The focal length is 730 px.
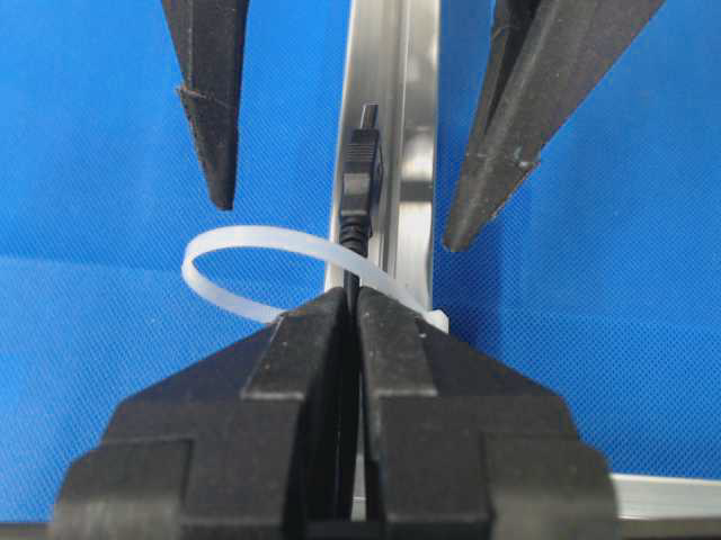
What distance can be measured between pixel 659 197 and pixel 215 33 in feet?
0.57

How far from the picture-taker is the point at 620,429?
206 mm

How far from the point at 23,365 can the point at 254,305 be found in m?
0.08

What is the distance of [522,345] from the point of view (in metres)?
0.22

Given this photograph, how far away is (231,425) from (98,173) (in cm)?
18.9

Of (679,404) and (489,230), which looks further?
(489,230)

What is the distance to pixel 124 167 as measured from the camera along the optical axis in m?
0.24

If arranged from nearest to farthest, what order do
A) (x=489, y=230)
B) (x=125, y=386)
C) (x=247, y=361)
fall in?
1. (x=247, y=361)
2. (x=125, y=386)
3. (x=489, y=230)

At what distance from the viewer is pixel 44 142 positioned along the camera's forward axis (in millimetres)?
247

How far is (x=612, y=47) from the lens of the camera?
0.10 m

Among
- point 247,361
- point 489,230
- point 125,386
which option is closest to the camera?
point 247,361

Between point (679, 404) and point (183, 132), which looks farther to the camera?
point (183, 132)

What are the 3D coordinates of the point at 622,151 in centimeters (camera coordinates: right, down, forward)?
(9.1, -4.4, 24.9)

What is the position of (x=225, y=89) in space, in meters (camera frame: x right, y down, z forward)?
(-0.023, -0.033, 0.127)

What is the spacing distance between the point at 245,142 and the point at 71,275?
71mm

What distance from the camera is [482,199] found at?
0.13m

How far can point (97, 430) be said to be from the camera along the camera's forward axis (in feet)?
0.67

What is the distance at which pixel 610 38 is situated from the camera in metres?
0.10

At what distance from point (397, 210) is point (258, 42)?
9.9 cm

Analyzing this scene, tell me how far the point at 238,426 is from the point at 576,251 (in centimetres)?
17.9

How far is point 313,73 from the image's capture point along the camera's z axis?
0.26m

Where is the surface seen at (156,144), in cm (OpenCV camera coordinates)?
(-6.8, -4.6, 24.7)
